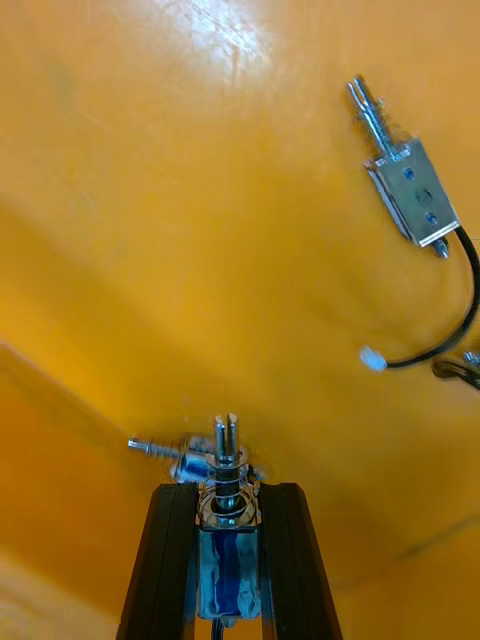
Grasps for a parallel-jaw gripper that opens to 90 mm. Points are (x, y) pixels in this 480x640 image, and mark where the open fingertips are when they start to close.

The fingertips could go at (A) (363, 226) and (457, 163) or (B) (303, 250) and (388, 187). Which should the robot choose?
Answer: A

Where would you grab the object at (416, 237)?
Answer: [[343, 203], [452, 137]]

